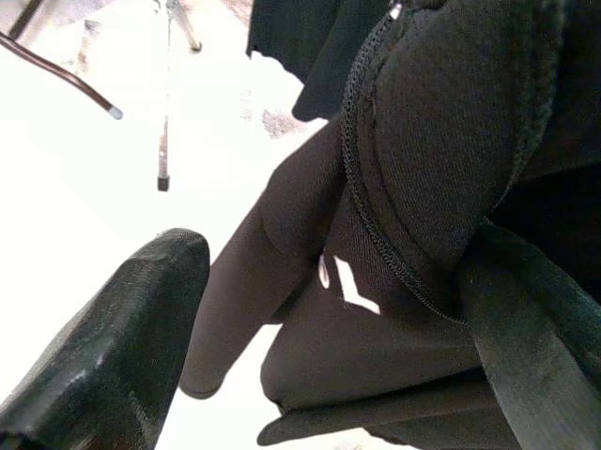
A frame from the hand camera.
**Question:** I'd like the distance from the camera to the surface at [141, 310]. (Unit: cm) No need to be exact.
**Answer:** 6 cm

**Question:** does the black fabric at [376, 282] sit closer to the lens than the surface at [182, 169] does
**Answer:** yes

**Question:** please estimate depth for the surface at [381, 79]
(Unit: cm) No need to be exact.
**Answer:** 8 cm

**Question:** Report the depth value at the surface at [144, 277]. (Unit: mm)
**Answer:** 68 mm

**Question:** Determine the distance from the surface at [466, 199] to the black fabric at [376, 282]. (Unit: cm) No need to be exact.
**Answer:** 3 cm

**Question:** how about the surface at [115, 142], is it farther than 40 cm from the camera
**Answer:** yes

